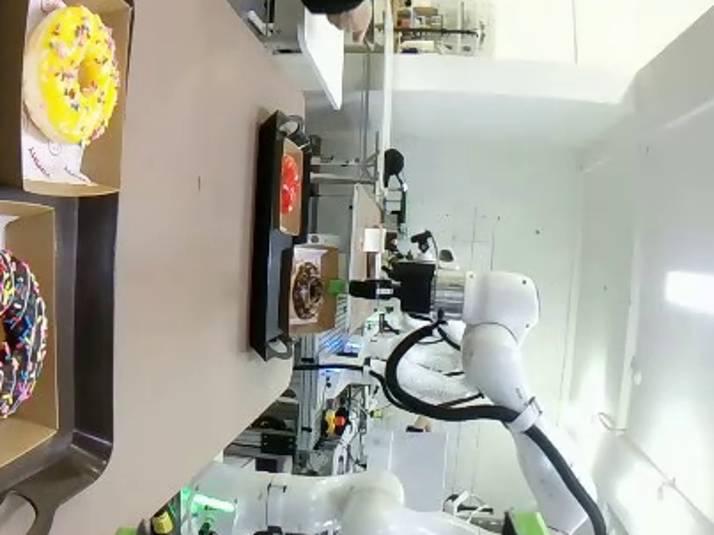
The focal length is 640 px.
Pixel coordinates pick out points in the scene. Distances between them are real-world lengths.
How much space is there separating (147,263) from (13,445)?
279 mm

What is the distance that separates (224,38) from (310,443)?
86.74 inches

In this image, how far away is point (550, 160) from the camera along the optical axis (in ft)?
15.197

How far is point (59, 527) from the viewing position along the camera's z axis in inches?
16.70

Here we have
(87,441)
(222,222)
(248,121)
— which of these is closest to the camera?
(87,441)

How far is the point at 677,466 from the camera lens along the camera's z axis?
3117mm

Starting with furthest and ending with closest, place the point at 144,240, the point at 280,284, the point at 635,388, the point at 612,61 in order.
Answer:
the point at 612,61 → the point at 635,388 → the point at 280,284 → the point at 144,240

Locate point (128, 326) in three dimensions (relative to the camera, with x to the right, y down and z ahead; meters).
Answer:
(-0.204, 0.051, 0.547)

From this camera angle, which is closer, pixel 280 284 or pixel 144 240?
pixel 144 240

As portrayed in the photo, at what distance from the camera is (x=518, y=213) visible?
470.6cm

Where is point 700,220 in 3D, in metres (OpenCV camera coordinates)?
(1.954, -0.298, 3.296)

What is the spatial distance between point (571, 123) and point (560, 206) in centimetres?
63.6

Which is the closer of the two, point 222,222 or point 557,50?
point 222,222

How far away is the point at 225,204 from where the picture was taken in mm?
815

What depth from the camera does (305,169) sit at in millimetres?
1097

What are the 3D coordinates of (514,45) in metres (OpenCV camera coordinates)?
(1.171, -1.655, 4.481)

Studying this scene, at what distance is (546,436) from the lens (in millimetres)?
1017

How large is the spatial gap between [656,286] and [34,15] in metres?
4.072

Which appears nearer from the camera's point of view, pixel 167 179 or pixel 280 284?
pixel 167 179

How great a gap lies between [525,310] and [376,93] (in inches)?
136.54

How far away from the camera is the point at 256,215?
3.115 feet

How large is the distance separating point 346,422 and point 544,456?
6.825ft

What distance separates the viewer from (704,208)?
3.251 m
